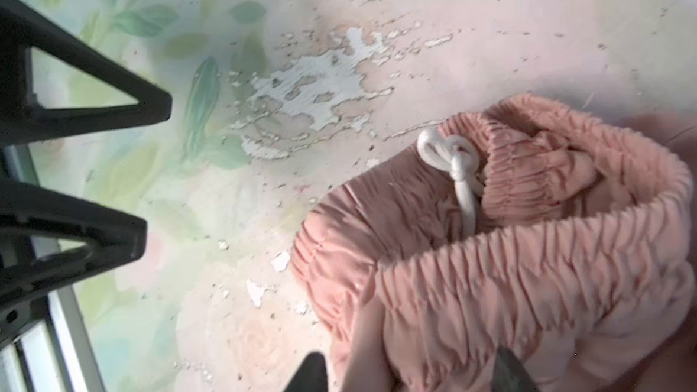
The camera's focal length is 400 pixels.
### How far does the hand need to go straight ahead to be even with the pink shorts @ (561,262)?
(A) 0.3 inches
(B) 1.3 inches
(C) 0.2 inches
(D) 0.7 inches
(B)

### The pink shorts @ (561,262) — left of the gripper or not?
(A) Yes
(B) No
(B)

